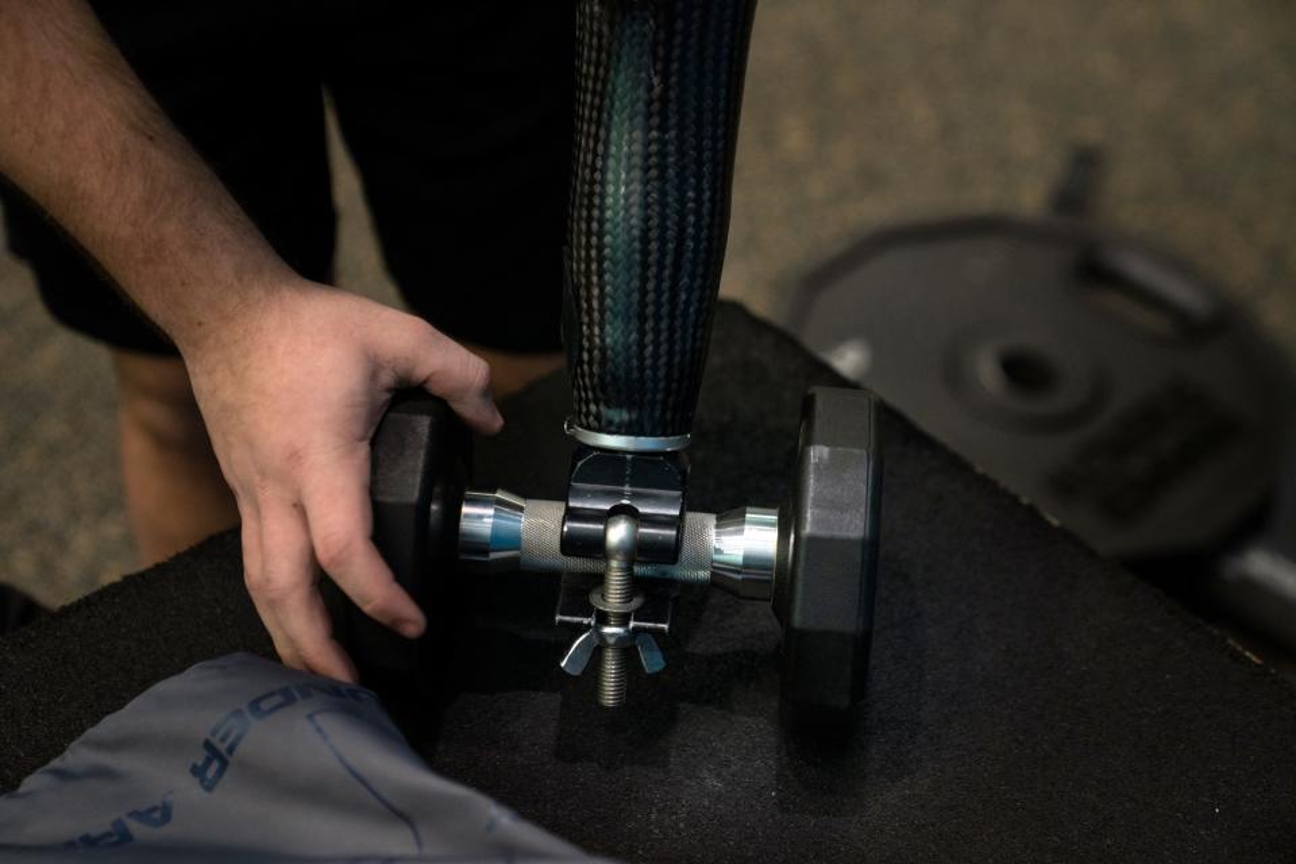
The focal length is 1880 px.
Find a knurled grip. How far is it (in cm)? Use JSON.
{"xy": [558, 562], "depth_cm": 81.6}
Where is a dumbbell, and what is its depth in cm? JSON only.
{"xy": [713, 550], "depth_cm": 80.6}
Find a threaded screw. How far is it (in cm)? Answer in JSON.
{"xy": [617, 596], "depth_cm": 79.0}
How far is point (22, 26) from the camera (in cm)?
81.5
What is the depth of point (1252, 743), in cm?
85.6
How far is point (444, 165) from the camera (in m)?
1.02
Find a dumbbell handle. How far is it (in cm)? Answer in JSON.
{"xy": [699, 548], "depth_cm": 80.5}
